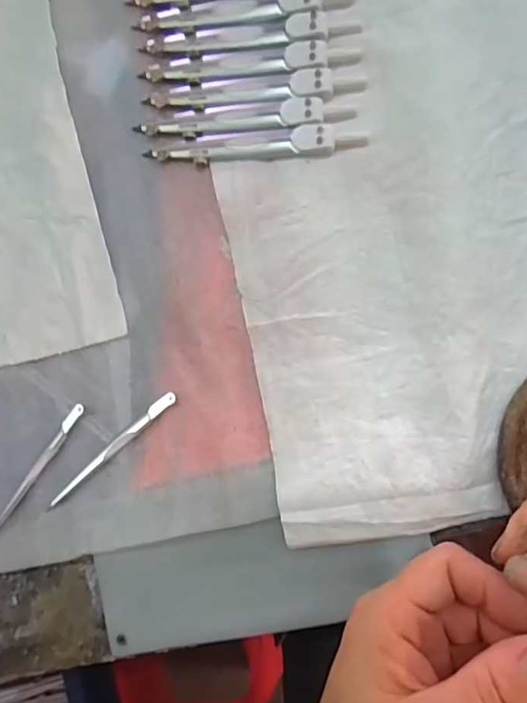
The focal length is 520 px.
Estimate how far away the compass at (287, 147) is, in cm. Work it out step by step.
Edge pixels: (144, 154), (368, 135)
Real size ≈ 12.9 cm
Size in pixels = √((368 - 144)² + (154 - 135)²) = 225 px
Distance = focal length × real size / size in pixels = 520 × 12.9 / 225 = 29.8 cm
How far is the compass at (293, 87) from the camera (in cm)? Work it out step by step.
Edge pixels: (145, 99), (366, 79)
Real size ≈ 12.8 cm
Size in pixels = √((366 - 145)² + (99 - 79)²) = 222 px
Distance = focal length × real size / size in pixels = 520 × 12.8 / 222 = 30.0 cm
